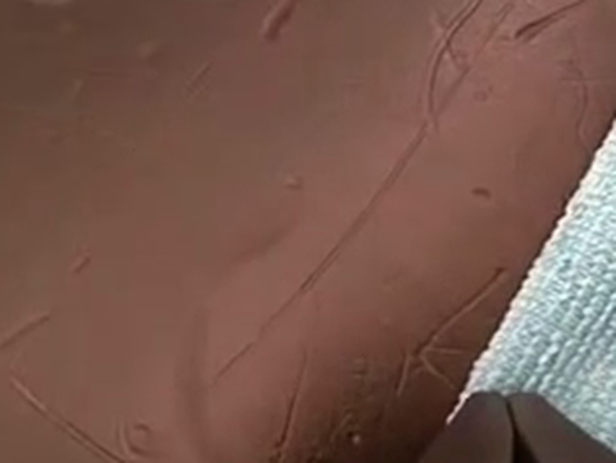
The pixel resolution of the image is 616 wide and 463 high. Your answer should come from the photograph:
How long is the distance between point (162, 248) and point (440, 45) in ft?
0.147

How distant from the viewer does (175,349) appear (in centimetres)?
10.6

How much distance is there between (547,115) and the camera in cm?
11.0

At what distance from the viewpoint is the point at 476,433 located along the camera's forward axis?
0.089 meters

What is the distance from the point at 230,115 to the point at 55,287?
3.1 centimetres

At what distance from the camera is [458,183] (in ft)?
0.354

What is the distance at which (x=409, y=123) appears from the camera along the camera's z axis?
110 millimetres

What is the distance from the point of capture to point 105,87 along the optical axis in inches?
4.52

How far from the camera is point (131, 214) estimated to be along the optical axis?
4.34 inches

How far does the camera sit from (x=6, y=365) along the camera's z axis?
4.23 inches

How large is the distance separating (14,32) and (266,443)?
2.46 inches

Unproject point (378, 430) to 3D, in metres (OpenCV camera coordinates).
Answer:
(0.009, 0.024, 0.102)

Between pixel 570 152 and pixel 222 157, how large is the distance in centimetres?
4.5

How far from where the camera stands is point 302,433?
0.336 feet

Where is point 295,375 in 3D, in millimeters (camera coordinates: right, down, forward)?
(-1, 18, 104)

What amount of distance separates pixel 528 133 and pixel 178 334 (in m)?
0.052

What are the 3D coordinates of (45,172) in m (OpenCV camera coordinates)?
(-0.032, -0.007, 0.113)
